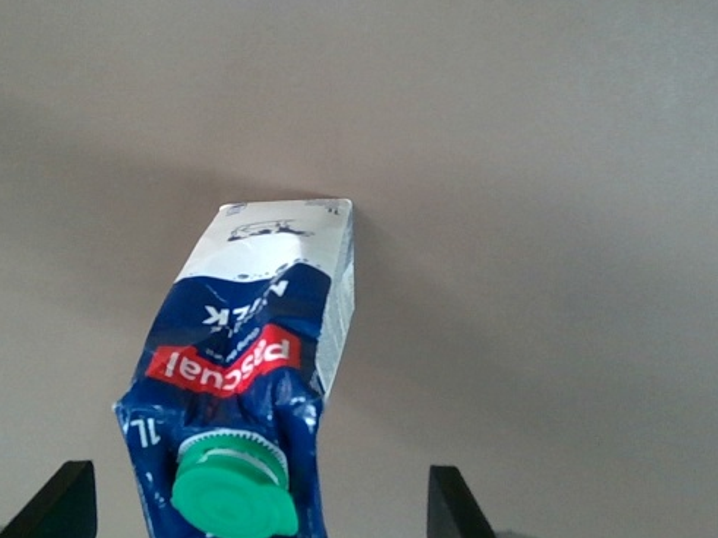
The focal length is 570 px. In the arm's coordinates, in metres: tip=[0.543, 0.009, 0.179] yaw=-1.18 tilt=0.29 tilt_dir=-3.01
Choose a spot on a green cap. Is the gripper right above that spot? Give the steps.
Green cap: at (231, 496)
Where the gripper would land: (267, 478)
Gap right in the picture: about -0.007 m
Gap up in the picture: about 0.008 m (measured in the arm's xy plane; from this camera angle, the point appears below the landing spot)
Picture right, in the arm's axes = (cos(yaw), sin(yaw)) = (cos(-1.18), sin(-1.18)) = (0.381, -0.925)
Picture up, in the arm's axes = (-sin(yaw), cos(yaw)) = (0.925, 0.381)
Move = gap right * picture right + gap up * picture up = -0.007 * (0.381, -0.925) + 0.008 * (0.925, 0.381) = (0.005, 0.010) m
Target = tip + move = (0.543, 0.009) + (0.005, 0.010) = (0.548, 0.019) m
Distance to move = sqrt(0.005^2 + 0.010^2) = 0.011 m
Lined up (within 0.02 m)? 0.011 < 0.02, so yes
